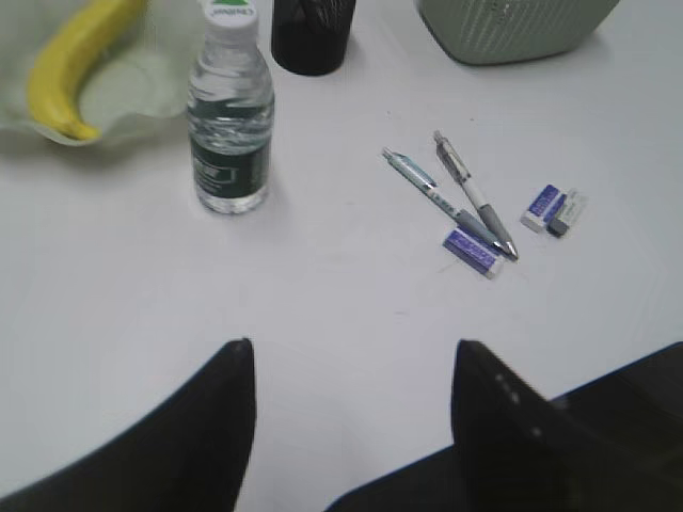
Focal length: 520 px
To line the gripper up with the pen at column 446, row 154, it needs to move nine centimetres to the right.
Projected onto the approach axis, the distance from the fingertips to the bottle at column 231, row 104 comes to twenty-four centimetres.
Measured against the claw, the bottle at column 231, row 104 lies left.
In the wrist camera view, aligning the jaws with the banana takes a move of twenty-three centimetres to the left and six centimetres up.
The distance separating the blue-and-white eraser at column 465, row 245 from the fingertips is thirty-three centimetres.
